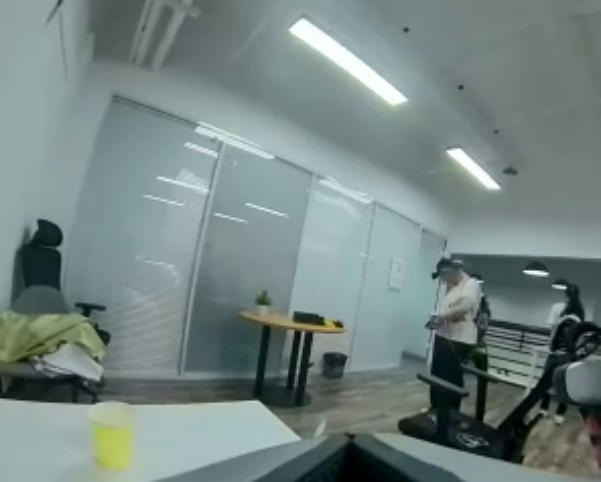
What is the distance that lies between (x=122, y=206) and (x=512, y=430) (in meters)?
2.874

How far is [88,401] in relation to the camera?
5.519 ft

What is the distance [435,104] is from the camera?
328.1 cm

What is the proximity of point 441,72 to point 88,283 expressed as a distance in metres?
3.890

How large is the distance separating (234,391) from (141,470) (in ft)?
7.661

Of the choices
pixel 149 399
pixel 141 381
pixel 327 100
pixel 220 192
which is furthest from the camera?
pixel 327 100

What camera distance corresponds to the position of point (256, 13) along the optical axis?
2.463 metres

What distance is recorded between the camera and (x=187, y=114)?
2.629 metres

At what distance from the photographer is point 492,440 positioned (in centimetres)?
89.5

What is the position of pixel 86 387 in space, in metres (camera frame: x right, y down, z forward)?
(-1.462, 0.915, 1.724)

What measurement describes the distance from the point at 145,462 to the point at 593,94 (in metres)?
4.280

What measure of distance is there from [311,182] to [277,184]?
42.3cm

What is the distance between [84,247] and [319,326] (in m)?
1.951

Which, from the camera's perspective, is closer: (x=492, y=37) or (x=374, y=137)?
(x=492, y=37)

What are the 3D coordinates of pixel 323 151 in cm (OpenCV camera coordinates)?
(25.0, -101.7, 345.7)

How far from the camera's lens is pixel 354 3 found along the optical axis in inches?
93.72

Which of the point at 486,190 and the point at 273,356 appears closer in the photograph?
the point at 273,356

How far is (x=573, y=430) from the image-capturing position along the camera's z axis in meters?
1.939

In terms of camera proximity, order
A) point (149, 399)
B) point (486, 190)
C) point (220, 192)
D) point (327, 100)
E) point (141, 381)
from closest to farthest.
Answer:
point (149, 399)
point (141, 381)
point (220, 192)
point (327, 100)
point (486, 190)

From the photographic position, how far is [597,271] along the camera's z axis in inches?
154.09

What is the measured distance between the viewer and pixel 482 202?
14.933 feet

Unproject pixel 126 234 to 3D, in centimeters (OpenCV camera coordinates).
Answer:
(-139.1, -7.5, 235.9)

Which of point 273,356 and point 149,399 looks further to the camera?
point 273,356
